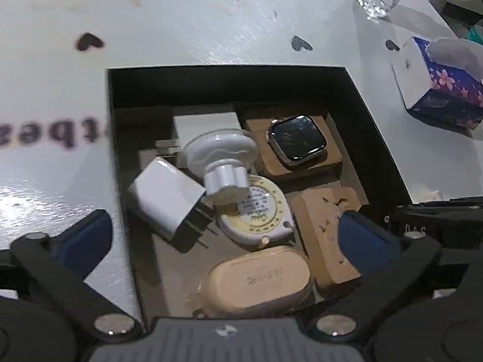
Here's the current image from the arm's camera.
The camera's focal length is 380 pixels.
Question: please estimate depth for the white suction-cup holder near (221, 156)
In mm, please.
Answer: 252 mm

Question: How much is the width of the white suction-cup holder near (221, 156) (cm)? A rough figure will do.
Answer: 4 cm

